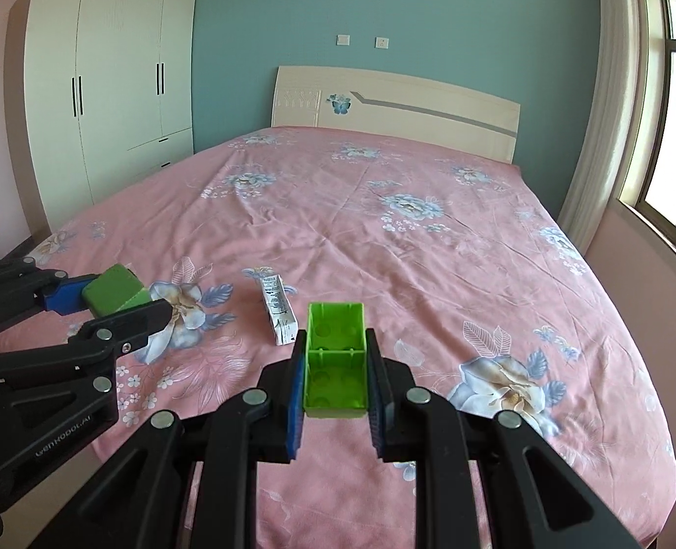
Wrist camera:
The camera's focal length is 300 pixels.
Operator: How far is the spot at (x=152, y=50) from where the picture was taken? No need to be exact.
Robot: about 148 centimetres
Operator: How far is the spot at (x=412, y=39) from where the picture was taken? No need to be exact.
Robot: about 156 centimetres
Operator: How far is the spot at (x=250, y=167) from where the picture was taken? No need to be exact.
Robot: about 123 centimetres
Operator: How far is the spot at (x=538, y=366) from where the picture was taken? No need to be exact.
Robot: about 44 centimetres
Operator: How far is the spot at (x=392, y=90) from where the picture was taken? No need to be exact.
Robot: about 177 centimetres
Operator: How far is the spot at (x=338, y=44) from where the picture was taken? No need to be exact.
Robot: about 170 centimetres
